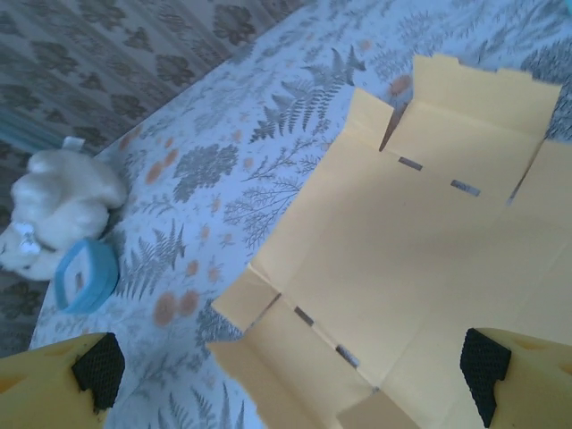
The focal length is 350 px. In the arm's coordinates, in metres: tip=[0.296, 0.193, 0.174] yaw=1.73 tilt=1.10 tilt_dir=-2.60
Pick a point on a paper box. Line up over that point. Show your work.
Paper box: at (356, 304)
Where the gripper would land: (454, 384)
Gap right in the picture ~ -0.058 m
Gap up in the picture ~ 0.058 m
Picture right, in the arm's axes = (cos(yaw), sin(yaw)) = (cos(1.73), sin(1.73)) = (-0.159, 0.987)
Picture up, in the arm's axes = (-sin(yaw), cos(yaw)) = (-0.987, -0.159)
Move = gap right * picture right + gap up * picture up = -0.058 * (-0.159, 0.987) + 0.058 * (-0.987, -0.159) = (-0.048, -0.066) m
New position = tip + move = (0.296, 0.193) + (-0.048, -0.066) = (0.248, 0.127) m
Distance to move = sqrt((-0.048)**2 + (-0.066)**2) = 0.082 m
Lined up before the move (within 0.02 m)? 0.082 >= 0.02, so no
